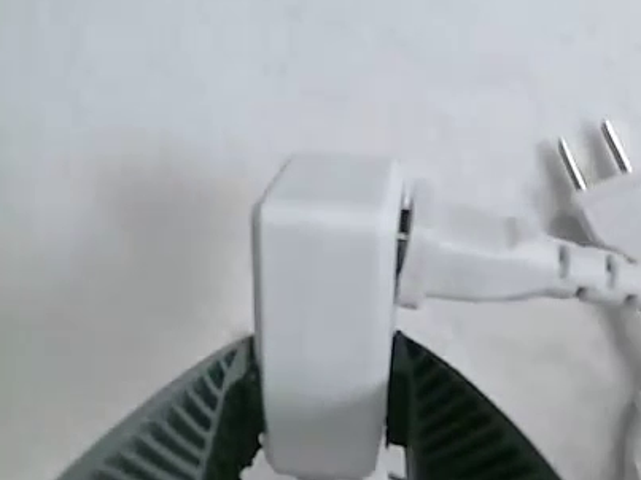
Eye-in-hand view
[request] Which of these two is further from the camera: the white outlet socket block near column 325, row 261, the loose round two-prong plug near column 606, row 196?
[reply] the loose round two-prong plug
